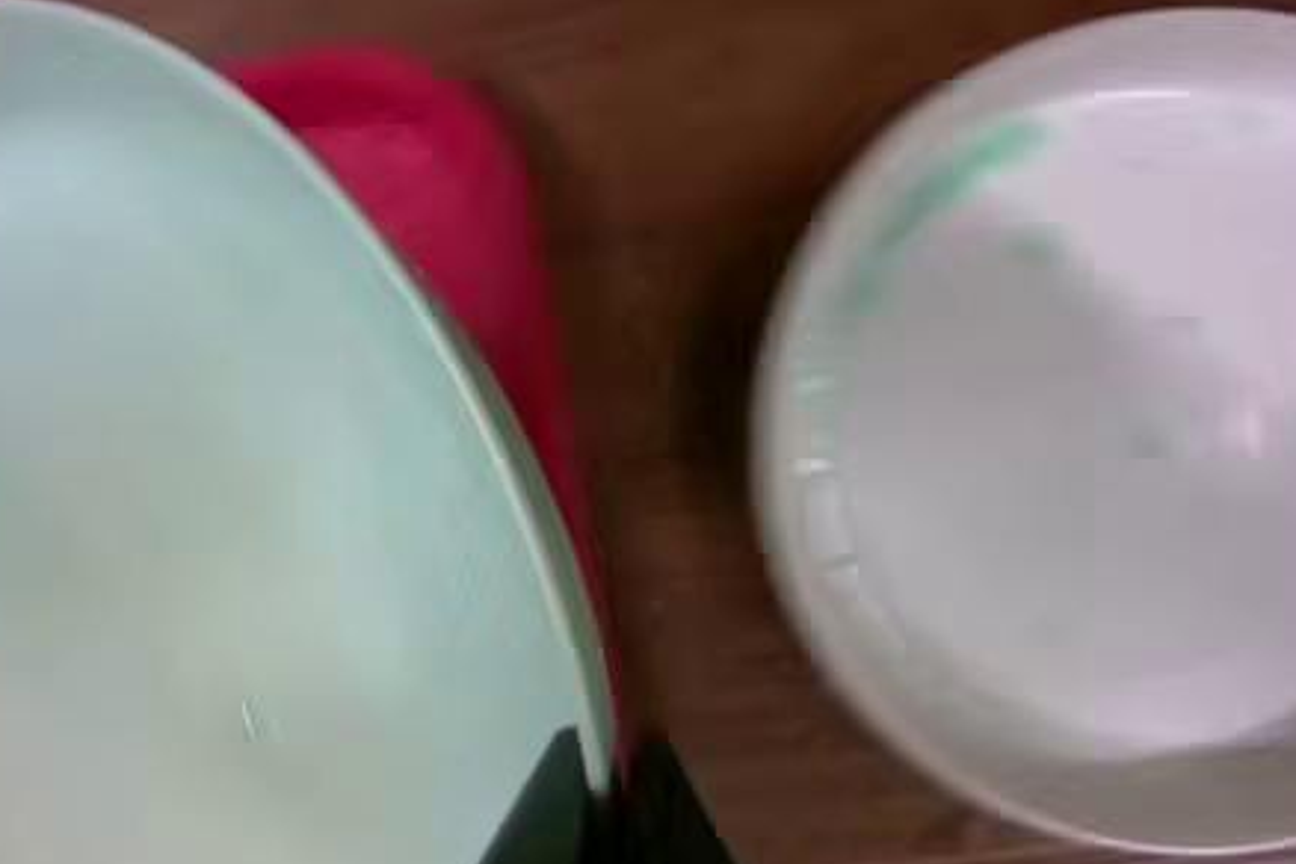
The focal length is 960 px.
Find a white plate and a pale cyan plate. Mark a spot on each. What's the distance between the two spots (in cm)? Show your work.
White plate: at (1155, 424), depth ~ 22.9 cm
Pale cyan plate: at (119, 483), depth ~ 13.3 cm
Difference across the image ~ 19.9 cm
Depth difference = 22.9 - 13.3 = 9.6 cm
Straight-line distance = sqrt(difference across the image**2 + depth difference**2) = sqrt(19.9**2 + 9.6**2) = 22.1 cm
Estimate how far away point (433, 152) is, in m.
0.250
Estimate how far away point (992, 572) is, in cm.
23.4
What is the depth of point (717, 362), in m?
0.247
